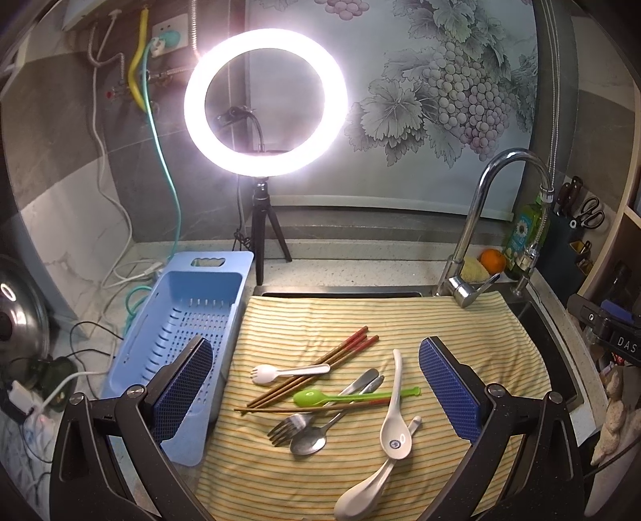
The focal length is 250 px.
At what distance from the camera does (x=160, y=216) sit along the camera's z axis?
52.3 centimetres

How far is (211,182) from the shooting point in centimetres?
47.7

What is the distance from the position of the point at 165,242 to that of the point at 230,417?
494mm

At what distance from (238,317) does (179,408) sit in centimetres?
32.7

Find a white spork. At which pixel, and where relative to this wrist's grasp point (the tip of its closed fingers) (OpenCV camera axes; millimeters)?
[288, 372], offset (-38, 112, 188)

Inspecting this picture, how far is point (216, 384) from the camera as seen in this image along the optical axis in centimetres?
25.7

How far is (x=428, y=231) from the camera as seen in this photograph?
552mm

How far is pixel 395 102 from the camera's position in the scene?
421 millimetres

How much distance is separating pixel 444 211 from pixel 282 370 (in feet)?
1.801

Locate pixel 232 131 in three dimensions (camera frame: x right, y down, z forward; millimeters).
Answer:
(-164, -265, 410)

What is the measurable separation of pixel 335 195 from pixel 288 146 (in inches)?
6.30

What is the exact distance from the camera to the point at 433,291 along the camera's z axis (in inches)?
19.23

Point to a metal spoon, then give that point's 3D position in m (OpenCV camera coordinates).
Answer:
(310, 441), at (-0.007, 0.210, 0.243)

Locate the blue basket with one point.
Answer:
[180,321]

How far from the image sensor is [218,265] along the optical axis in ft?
1.433

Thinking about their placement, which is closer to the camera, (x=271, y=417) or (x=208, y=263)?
(x=271, y=417)

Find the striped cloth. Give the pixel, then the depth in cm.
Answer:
(460,329), 37.0 cm

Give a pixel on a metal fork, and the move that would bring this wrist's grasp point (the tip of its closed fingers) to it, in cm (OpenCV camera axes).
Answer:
(292,425), offset (-2.8, 15.8, 12.3)

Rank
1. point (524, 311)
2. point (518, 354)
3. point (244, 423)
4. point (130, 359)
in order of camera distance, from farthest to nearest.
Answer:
point (524, 311)
point (518, 354)
point (130, 359)
point (244, 423)

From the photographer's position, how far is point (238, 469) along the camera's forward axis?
205mm

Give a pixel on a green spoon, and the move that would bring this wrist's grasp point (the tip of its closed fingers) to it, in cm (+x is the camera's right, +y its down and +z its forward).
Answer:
(344, 397), offset (3.8, 13.7, 16.0)

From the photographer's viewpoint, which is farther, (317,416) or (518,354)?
(518,354)

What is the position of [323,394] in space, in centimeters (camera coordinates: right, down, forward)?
(1.0, 16.7, 29.1)
